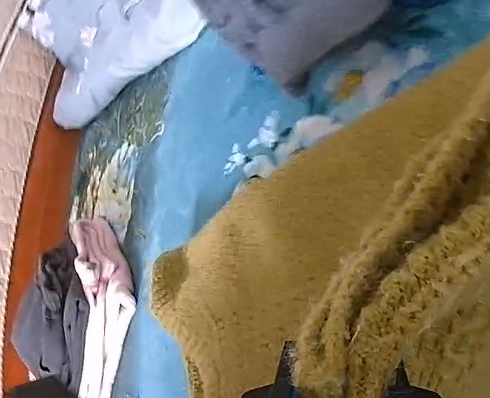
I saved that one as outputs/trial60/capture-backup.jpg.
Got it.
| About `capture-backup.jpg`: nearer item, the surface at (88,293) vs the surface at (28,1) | surface at (88,293) |
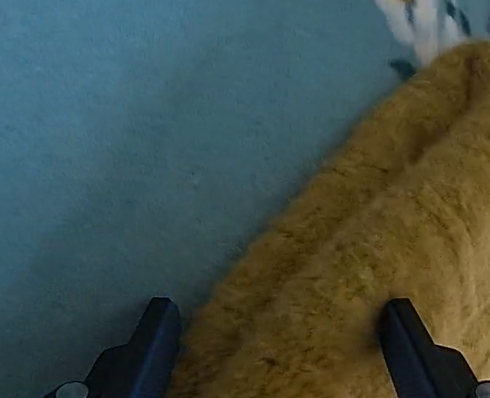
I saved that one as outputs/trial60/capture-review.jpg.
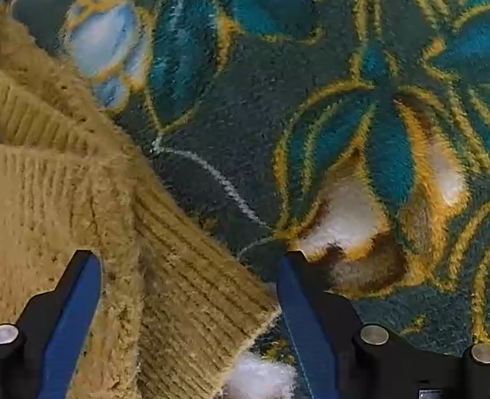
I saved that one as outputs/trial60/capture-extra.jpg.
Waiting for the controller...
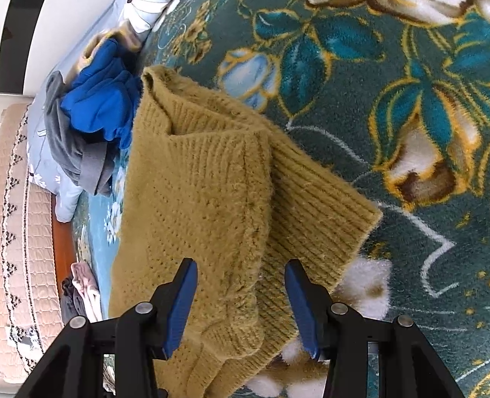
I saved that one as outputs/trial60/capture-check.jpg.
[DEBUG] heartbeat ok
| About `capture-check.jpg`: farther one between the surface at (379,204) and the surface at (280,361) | surface at (280,361) |
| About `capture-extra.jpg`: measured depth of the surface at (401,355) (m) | 0.075 |
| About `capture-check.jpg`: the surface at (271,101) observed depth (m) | 0.153 |
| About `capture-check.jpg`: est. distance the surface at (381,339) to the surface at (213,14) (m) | 0.326 |
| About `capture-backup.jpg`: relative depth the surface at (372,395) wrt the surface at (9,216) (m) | -0.845 |
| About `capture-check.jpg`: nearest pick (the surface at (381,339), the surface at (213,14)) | surface at (381,339) |
